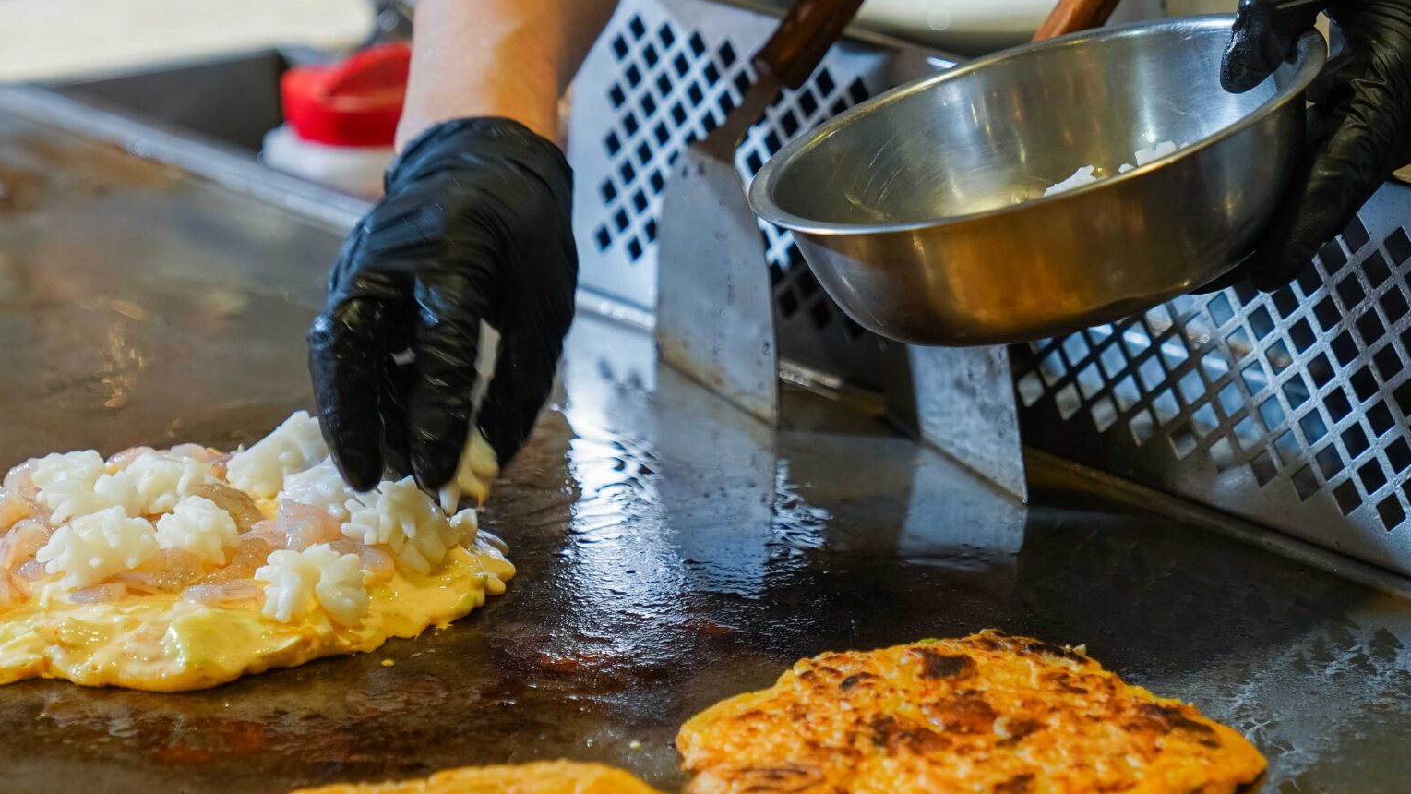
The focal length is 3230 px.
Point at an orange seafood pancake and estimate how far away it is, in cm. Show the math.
Pixel: (962, 745)
Endpoints: (678, 740), (1259, 754)
Apparent span = √((1259 - 678)² + (754 - 740)²) = 581 px
Actual span ≈ 21.1 cm
Depth = focal length · actual span / apparent span = 3230 · 21.1 / 581 = 117.3 cm
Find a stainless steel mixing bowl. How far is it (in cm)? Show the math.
Pixel: (992, 163)
Endpoints: (798, 244), (1299, 121)
Apparent span = √((1299 - 798)² + (244 - 121)²) = 516 px
Actual span ≈ 20.1 cm
Depth = focal length · actual span / apparent span = 3230 · 20.1 / 516 = 125.8 cm
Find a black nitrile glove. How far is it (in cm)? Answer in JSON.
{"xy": [1377, 43], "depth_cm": 121.6}
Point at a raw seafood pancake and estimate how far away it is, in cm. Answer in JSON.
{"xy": [163, 565], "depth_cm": 129.9}
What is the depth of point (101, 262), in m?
1.66
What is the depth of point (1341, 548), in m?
1.32
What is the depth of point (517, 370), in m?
1.31
